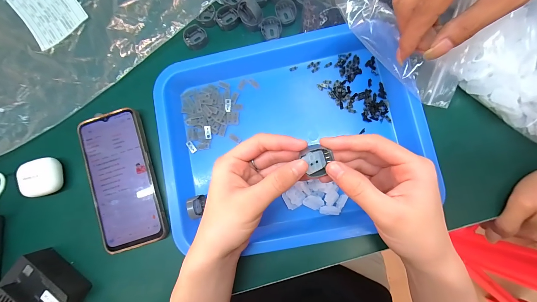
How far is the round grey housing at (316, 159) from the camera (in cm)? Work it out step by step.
Edges: (299, 157), (333, 157)
Real size across the view ~ 2.9 cm
Size in pixels = 333 - 299 = 34 px
Focal length ~ 240 px
Depth = focal length * real size / size in pixels = 240 * 2.9 / 34 = 20.5 cm
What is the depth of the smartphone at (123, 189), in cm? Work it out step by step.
Edges: (105, 114), (138, 246)
Real size across the view ~ 16.8 cm
Size in pixels = sqrt((138 - 105)**2 + (246 - 114)**2) = 136 px
Depth = focal length * real size / size in pixels = 240 * 16.8 / 136 = 29.6 cm
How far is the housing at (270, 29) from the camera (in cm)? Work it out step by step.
Edges: (270, 16), (270, 40)
Real size across the view ~ 3.0 cm
Size in pixels = 40 - 16 = 24 px
Depth = focal length * real size / size in pixels = 240 * 3.0 / 24 = 30.0 cm
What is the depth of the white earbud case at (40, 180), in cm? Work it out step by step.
Edges: (15, 176), (63, 176)
Real size across the view ~ 6.0 cm
Size in pixels = 63 - 15 = 48 px
Depth = focal length * real size / size in pixels = 240 * 6.0 / 48 = 30.0 cm
